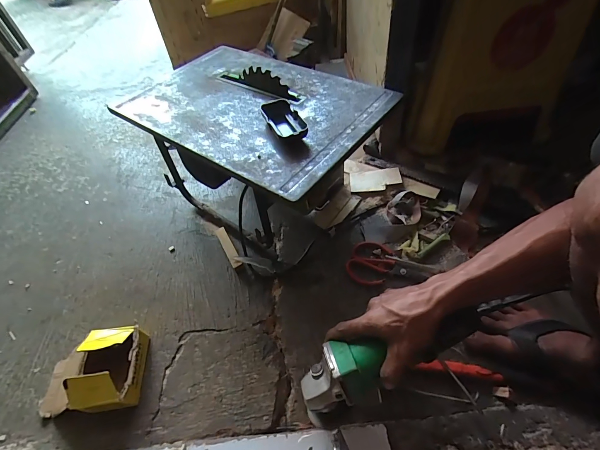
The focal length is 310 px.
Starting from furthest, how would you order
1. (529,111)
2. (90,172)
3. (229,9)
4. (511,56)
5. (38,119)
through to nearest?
(229,9), (38,119), (90,172), (529,111), (511,56)

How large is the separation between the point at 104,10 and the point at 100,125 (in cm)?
171.3

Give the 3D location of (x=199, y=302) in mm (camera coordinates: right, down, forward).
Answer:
(-194, 151, 609)

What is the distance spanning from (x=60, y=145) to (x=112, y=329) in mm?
733

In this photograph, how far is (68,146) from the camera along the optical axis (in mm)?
955

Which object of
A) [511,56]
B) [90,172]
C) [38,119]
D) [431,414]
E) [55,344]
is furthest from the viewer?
[38,119]

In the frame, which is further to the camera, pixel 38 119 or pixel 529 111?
pixel 38 119

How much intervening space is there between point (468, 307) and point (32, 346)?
2.441 feet

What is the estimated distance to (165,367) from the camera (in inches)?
21.44

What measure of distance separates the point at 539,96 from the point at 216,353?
0.888 meters

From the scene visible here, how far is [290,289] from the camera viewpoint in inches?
24.17

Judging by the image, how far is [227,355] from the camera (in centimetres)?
54.8

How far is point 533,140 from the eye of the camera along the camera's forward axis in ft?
2.569

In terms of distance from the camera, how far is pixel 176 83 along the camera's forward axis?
67.1cm

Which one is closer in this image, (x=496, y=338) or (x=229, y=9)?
(x=496, y=338)

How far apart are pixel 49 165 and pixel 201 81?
0.587 m

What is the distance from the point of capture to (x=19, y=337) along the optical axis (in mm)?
600

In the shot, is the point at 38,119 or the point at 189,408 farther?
the point at 38,119

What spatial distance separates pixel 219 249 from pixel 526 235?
1.791ft

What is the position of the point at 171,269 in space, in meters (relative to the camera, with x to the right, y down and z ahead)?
(-0.272, 0.095, 0.665)

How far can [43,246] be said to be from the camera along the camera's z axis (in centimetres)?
72.6

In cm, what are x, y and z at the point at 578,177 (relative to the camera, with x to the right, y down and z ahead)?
(63.9, -11.0, 71.9)

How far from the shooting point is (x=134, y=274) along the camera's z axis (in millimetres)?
664
